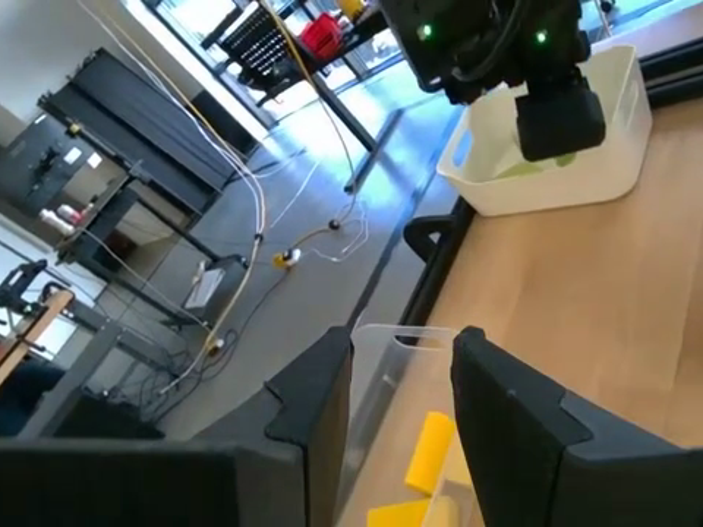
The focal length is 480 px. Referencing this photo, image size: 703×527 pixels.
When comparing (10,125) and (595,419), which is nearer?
(595,419)

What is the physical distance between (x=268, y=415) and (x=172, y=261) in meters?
4.376

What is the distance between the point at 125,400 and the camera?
302.6 cm

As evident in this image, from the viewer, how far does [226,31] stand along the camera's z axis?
8.088ft

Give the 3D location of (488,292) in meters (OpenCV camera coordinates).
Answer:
(0.147, 0.031, 0.505)

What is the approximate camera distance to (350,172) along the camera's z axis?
3.273 meters

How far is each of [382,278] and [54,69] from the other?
339.2cm

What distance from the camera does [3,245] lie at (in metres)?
3.610

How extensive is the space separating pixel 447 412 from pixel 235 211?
160.52 inches

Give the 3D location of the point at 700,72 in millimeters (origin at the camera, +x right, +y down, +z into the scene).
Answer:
(367, -201, 489)

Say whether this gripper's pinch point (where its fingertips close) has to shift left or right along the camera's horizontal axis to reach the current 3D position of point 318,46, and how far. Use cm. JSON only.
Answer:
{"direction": "left", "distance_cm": 16.9}

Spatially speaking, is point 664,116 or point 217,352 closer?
point 664,116

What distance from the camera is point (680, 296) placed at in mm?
362

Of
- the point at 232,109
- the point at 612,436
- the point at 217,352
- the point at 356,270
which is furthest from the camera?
the point at 232,109

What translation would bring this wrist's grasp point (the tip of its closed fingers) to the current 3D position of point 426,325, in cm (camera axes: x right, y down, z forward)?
(7.3, 5.0, 42.3)

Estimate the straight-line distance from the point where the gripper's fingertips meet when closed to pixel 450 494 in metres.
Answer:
0.297

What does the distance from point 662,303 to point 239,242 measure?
3.520 meters

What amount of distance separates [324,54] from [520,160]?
1925mm

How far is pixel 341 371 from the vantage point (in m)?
0.082

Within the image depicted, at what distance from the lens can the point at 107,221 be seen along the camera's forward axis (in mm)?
2815

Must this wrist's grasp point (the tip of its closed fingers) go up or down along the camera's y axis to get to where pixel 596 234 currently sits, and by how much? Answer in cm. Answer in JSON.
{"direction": "up", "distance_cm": 4.8}

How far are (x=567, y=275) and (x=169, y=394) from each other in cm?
279.4

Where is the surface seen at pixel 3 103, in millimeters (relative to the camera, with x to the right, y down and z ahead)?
(-2628, -1211, 3589)

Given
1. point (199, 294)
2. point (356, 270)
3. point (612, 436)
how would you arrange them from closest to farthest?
1. point (612, 436)
2. point (356, 270)
3. point (199, 294)

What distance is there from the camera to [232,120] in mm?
4494

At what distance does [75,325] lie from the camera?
290.5cm

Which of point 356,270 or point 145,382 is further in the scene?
point 145,382
